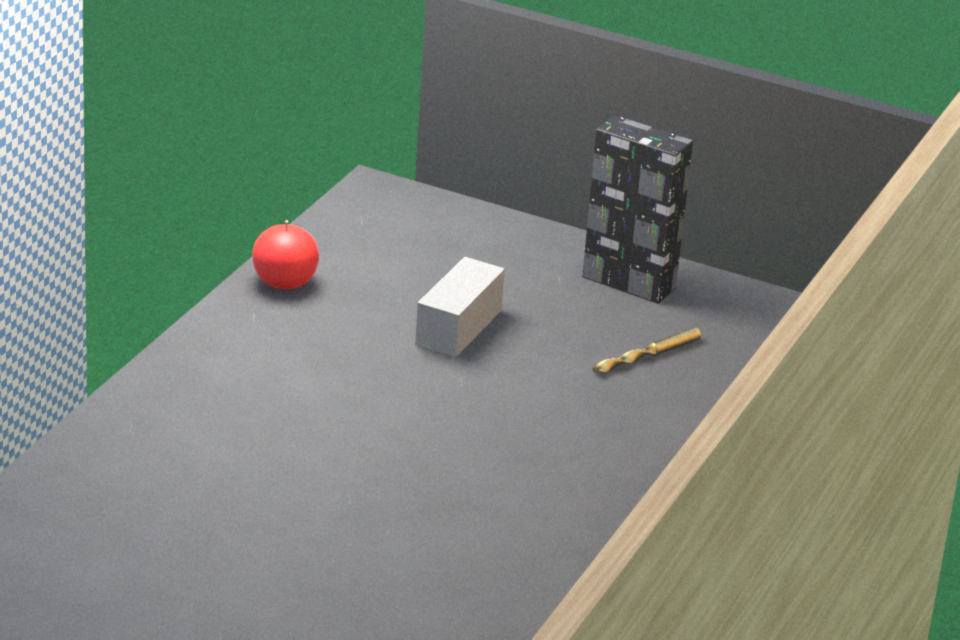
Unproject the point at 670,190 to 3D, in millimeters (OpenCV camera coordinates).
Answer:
(184, -125, 2661)

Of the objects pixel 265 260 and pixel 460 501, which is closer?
pixel 460 501

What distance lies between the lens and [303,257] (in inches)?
105.29

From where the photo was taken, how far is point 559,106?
9.816 feet

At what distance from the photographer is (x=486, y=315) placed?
2663 millimetres

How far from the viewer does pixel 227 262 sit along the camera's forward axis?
15.008 ft

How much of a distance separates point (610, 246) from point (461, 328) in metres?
0.20

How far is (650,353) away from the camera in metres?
2.63

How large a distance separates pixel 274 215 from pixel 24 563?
2451mm

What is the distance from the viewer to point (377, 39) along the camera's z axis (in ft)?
17.51

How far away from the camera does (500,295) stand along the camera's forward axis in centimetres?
268.3

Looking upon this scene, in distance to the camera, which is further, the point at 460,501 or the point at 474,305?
the point at 474,305

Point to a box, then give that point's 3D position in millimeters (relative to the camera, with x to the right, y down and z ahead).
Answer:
(636, 208), at (153, -109, 2691)

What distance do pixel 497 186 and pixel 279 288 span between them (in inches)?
17.84

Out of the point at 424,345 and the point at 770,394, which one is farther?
the point at 424,345

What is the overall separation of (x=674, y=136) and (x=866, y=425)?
1.519ft

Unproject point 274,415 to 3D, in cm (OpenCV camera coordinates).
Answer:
(-18.7, 8.7, 251.4)

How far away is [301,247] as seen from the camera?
267.5 centimetres
